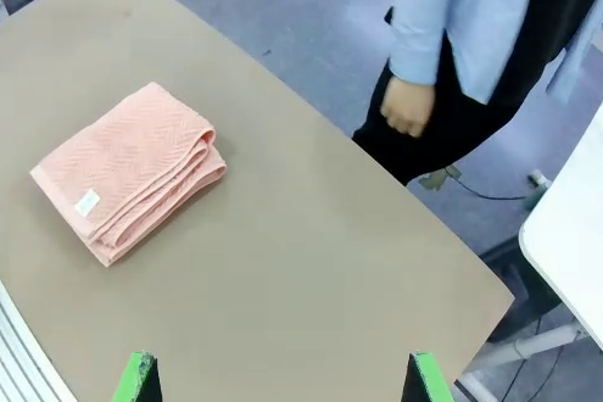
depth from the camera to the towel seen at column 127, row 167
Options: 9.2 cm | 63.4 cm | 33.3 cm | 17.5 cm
63.4 cm

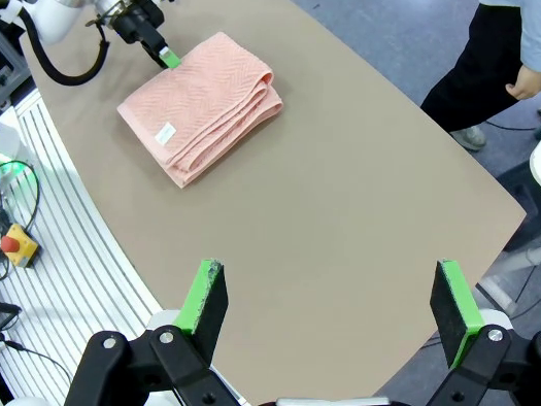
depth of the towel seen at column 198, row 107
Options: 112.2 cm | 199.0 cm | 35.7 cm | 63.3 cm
63.3 cm

